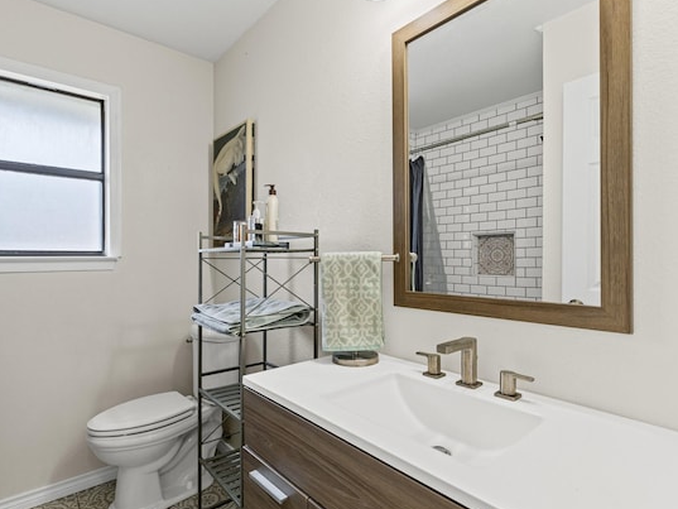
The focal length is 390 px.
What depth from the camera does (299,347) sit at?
6.01 feet

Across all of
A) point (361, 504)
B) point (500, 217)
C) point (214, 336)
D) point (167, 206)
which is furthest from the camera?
point (167, 206)

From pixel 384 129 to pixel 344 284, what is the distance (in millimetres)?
575

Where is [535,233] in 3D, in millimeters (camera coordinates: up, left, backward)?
(57, -513, -1058)

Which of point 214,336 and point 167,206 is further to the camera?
point 167,206

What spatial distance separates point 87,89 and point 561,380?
2.52 m

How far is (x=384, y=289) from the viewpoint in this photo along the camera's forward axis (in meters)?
1.43

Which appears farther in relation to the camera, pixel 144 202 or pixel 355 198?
pixel 144 202

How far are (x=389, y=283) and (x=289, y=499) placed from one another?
73cm

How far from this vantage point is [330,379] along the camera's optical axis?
116cm

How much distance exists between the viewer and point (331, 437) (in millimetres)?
869

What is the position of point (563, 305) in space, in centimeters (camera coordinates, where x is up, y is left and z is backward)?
(-12, -54, -99)

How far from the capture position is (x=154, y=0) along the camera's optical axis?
6.28ft

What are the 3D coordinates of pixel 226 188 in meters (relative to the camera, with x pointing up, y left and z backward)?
(0.40, 0.68, -2.35)

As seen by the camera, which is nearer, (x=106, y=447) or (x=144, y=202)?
(x=106, y=447)

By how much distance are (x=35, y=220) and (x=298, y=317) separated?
156cm

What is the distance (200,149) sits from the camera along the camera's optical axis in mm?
2519

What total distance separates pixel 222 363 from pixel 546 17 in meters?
1.92

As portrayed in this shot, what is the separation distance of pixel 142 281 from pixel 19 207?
27.8 inches

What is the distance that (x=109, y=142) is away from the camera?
2.15 meters

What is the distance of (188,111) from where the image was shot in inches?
97.0

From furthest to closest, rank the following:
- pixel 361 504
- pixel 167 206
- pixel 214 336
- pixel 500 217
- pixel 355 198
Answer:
pixel 167 206
pixel 214 336
pixel 355 198
pixel 500 217
pixel 361 504

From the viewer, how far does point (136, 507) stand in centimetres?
180
